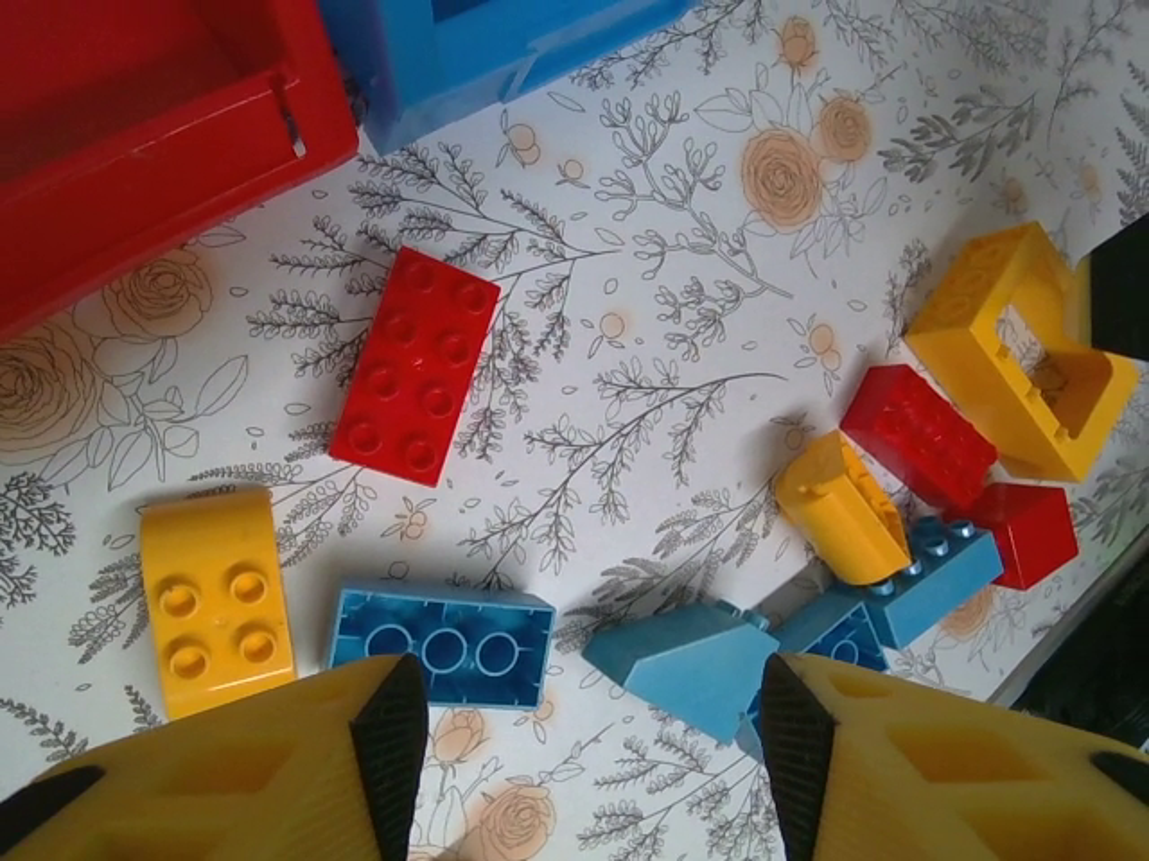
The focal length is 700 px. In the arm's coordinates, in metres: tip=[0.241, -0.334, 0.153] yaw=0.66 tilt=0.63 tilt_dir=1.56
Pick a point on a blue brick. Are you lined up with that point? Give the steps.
Blue brick: at (444, 646)
Where the gripper would land if lowered vertically: (411, 557)
Gap right in the image ≈ 0.006 m
Gap up in the image ≈ -0.023 m
Image right, in the arm's axes = (cos(yaw), sin(yaw)) = (cos(0.66), sin(0.66)) = (0.790, 0.613)
Image up, in the arm's axes = (-sin(yaw), cos(yaw)) = (-0.613, 0.790)
Move = gap right · image right + gap up · image up = 0.006 · (0.790, 0.613) + (-0.023) · (-0.613, 0.790) = (0.019, -0.014) m
New position = tip + move = (0.241, -0.334) + (0.019, -0.014) = (0.260, -0.348) m
Distance to move = √(0.019² + (-0.014)²) = 0.024 m
Lined up (within 0.02 m)? 0.024 ≥ 0.02, so no
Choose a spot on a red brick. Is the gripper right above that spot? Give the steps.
Red brick: at (417, 363)
Where the gripper would land if lowered vertically: (411, 557)
Gap right in the image ≈ -0.002 m
Gap up in the image ≈ 0.058 m
Image right, in the arm's axes = (cos(yaw), sin(yaw)) = (cos(0.66), sin(0.66)) = (0.790, 0.613)
Image up, in the arm's axes = (-sin(yaw), cos(yaw)) = (-0.613, 0.790)
Move = gap right · image right + gap up · image up = -0.002 · (0.790, 0.613) + 0.058 · (-0.613, 0.790) = (-0.037, 0.045) m
New position = tip + move = (0.241, -0.334) + (-0.037, 0.045) = (0.204, -0.289) m
Distance to move = √((-0.037)² + 0.045²) = 0.058 m
Lined up (within 0.02 m)? 0.058 ≥ 0.02, so no
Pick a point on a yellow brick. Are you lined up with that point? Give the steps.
Yellow brick: at (212, 601)
Where the gripper would land if lowered vertically: (411, 557)
Gap right in the image ≈ -0.054 m
Gap up in the image ≈ -0.005 m
Image right, in the arm's axes = (cos(yaw), sin(yaw)) = (cos(0.66), sin(0.66)) = (0.790, 0.613)
Image up, in the arm's axes = (-sin(yaw), cos(yaw)) = (-0.613, 0.790)
Move = gap right · image right + gap up · image up = -0.054 · (0.790, 0.613) + (-0.005) · (-0.613, 0.790) = (-0.040, -0.037) m
New position = tip + move = (0.241, -0.334) + (-0.040, -0.037) = (0.201, -0.371) m
Distance to move = √((-0.040)² + (-0.037)²) = 0.054 m
Lined up (within 0.02 m)? 0.054 ≥ 0.02, so no
